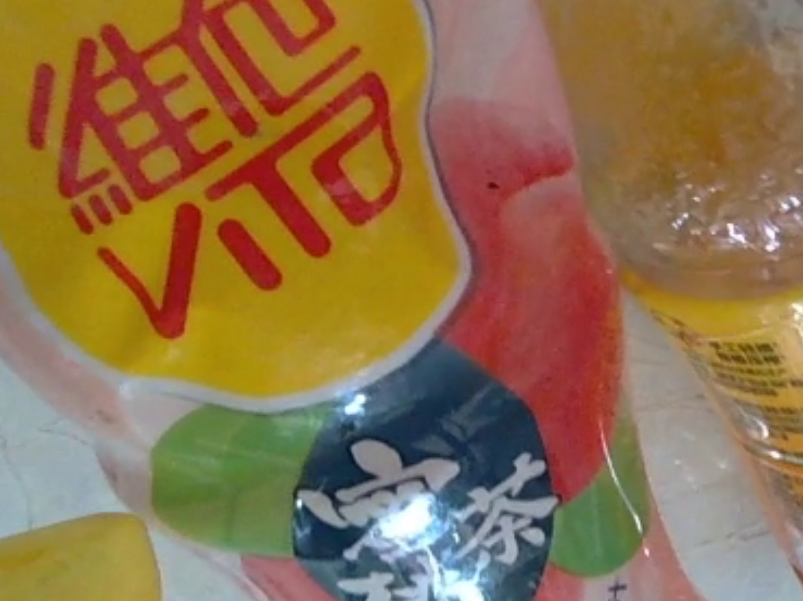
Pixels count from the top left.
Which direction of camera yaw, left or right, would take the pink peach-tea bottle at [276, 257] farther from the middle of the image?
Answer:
Right.
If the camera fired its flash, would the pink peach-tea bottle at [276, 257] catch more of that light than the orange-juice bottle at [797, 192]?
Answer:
Yes.
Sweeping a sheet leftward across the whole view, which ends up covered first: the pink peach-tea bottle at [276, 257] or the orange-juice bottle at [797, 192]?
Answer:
The orange-juice bottle.
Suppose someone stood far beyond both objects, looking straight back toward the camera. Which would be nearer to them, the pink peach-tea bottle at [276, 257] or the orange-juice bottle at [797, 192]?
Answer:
The orange-juice bottle.
